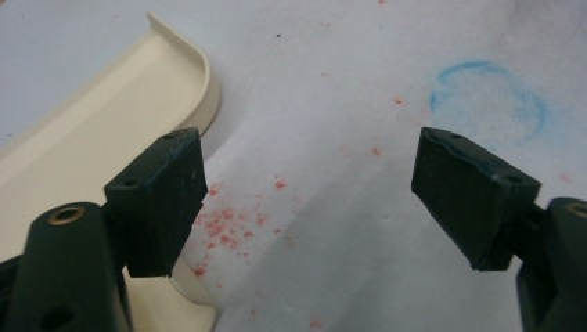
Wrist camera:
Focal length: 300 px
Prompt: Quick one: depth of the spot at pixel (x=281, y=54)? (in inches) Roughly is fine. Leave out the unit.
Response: 7

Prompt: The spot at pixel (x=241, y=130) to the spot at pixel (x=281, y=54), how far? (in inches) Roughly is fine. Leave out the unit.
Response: 2

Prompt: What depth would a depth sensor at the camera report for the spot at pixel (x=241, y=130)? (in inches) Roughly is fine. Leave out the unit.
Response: 6

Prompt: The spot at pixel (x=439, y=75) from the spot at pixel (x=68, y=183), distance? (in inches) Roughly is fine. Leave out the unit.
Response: 8

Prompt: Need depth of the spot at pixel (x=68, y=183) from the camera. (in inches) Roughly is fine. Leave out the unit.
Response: 6

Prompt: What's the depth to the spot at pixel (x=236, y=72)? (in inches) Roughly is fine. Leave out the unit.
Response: 7

